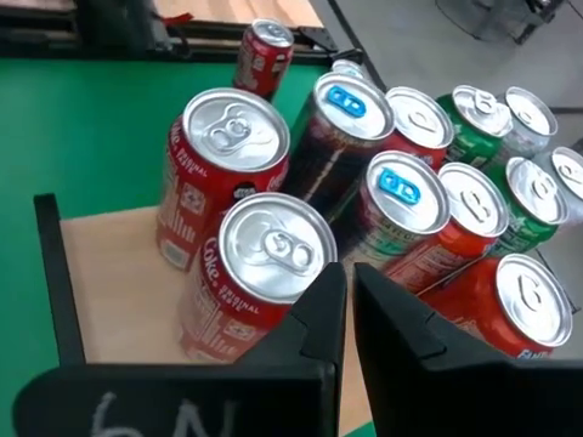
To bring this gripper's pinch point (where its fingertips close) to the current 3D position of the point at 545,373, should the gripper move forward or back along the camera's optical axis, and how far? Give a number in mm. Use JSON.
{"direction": "back", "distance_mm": 75}

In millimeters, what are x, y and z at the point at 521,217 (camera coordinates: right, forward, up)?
(153, 251, 0)

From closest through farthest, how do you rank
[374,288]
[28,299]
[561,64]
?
1. [374,288]
2. [28,299]
3. [561,64]

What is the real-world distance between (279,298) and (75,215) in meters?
0.340

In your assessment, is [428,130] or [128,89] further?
[128,89]

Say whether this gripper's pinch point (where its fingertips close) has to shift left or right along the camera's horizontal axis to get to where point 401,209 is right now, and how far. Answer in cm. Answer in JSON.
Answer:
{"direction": "right", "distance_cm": 3.9}

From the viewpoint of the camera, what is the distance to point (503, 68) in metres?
2.812

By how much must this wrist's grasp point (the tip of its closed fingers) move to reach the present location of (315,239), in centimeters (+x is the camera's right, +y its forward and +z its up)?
(-0.7, 7.6, 0.7)

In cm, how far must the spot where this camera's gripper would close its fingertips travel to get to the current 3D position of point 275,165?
10.4

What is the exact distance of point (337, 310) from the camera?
0.247 feet

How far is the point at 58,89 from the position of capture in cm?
49.1

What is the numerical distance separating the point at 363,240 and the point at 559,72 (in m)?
3.928

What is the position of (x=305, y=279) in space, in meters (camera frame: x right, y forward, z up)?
(0.006, 0.174, -0.027)

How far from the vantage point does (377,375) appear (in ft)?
0.260

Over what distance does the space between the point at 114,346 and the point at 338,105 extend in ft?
0.645

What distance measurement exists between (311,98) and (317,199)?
0.064 meters

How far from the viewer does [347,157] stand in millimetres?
221

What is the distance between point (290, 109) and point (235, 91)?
1.340 ft

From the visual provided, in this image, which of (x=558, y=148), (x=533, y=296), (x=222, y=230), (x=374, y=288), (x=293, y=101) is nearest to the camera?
(x=374, y=288)

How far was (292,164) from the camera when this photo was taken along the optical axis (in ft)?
0.816

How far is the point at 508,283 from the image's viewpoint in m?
0.212

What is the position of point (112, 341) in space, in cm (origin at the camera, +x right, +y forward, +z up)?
(-10.9, 24.8, -7.5)

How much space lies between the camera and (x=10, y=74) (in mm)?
478

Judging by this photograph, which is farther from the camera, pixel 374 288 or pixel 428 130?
pixel 428 130

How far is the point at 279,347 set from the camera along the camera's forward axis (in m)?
0.062

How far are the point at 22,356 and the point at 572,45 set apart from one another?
15.587 feet

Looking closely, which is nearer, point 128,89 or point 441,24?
point 128,89
